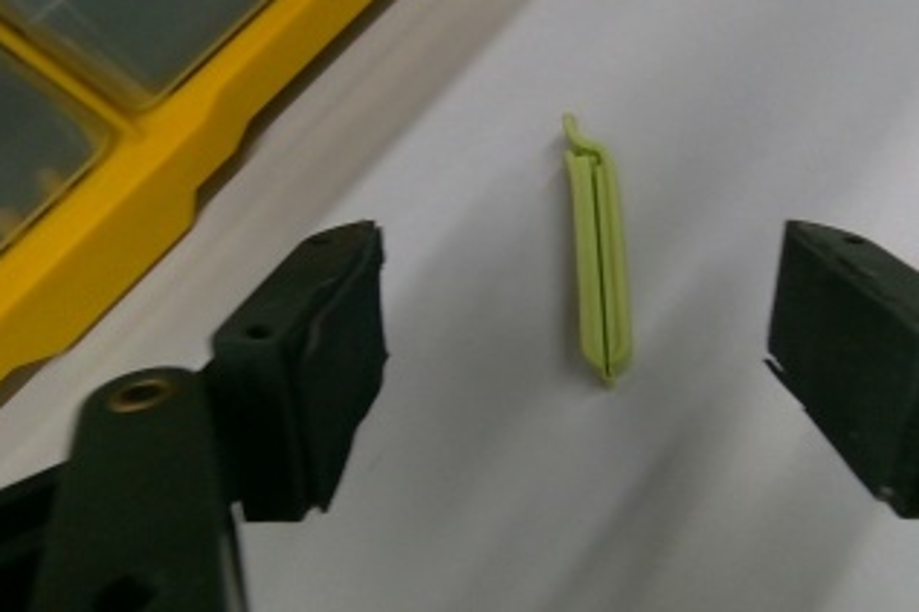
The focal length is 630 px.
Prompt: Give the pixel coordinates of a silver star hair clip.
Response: no silver star hair clip visible

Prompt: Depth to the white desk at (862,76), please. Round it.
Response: 6 in

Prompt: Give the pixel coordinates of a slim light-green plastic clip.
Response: (598,256)

